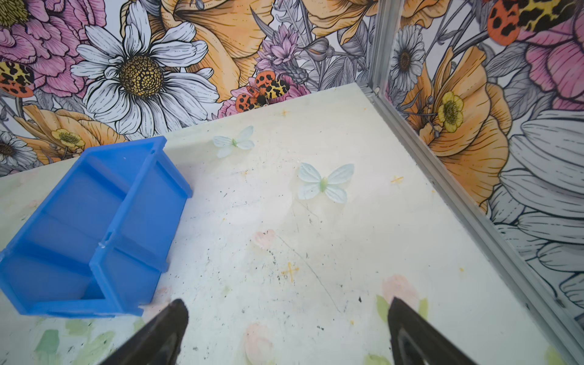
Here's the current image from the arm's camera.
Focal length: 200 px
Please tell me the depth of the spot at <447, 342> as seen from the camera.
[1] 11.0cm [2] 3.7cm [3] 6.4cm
3
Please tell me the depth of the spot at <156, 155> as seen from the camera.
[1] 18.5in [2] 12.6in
2
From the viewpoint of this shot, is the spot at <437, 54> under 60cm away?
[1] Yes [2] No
1
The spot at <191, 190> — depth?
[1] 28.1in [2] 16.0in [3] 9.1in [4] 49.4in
2
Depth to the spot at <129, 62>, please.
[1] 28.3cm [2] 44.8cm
2
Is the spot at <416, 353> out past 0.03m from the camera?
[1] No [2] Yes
2
